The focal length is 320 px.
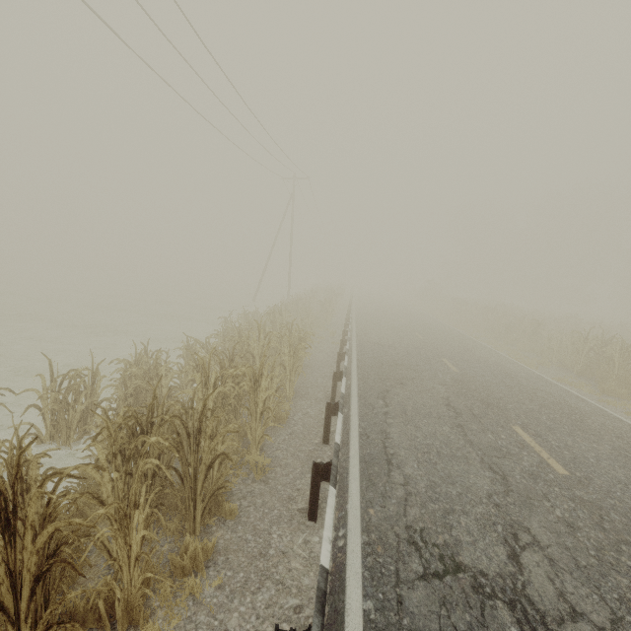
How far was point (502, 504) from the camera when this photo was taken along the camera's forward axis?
182 inches

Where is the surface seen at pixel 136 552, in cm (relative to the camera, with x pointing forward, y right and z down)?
(298, -169, 224)

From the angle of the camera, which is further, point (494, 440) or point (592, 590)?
point (494, 440)

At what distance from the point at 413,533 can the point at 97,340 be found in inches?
648

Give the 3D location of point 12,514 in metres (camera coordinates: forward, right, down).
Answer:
(2.27, -2.18, 1.43)

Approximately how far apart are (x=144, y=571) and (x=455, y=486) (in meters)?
4.33

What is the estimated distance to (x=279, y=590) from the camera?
3.39m

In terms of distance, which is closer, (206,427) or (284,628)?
(284,628)

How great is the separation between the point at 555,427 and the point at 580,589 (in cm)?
484

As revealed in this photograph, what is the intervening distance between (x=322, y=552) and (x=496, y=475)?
12.9 feet

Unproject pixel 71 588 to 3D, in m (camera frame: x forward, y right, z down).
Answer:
(3.25, -2.51, 2.80)

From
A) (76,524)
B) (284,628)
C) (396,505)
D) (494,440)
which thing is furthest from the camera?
(494,440)

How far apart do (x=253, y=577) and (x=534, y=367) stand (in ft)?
48.6

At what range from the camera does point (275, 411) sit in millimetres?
7148

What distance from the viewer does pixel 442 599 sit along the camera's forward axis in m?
3.22

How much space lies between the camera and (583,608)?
3188mm

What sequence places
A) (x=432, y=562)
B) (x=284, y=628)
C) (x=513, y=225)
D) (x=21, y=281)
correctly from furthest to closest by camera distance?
(x=513, y=225), (x=21, y=281), (x=432, y=562), (x=284, y=628)

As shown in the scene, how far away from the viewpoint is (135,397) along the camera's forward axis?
22.0ft

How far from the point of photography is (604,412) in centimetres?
882

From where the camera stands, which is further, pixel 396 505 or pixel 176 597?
pixel 396 505

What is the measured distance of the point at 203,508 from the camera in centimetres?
396

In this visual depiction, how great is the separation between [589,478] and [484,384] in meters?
4.80
